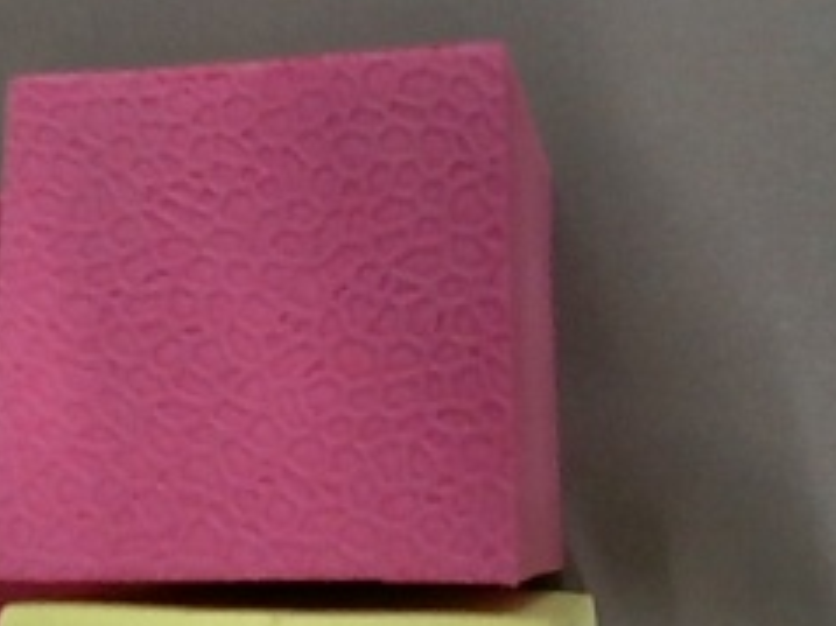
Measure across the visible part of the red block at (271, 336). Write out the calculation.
True span ≈ 5.8 cm
Opposite edges: (269, 62), (273, 583)
Span in the image = sqrt((273 - 269)^2 + (583 - 62)^2) = 521 px
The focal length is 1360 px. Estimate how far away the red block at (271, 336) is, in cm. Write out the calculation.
Distance = focal length * true span / span in the image = 1360 * 5.8 / 521 = 15.1 cm
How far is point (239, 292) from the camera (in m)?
0.151
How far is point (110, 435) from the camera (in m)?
0.150
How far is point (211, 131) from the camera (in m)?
0.156
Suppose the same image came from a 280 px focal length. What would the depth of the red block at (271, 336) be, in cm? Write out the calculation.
Distance = focal length * true span / span in the image = 280 * 5.8 / 521 = 3.1 cm
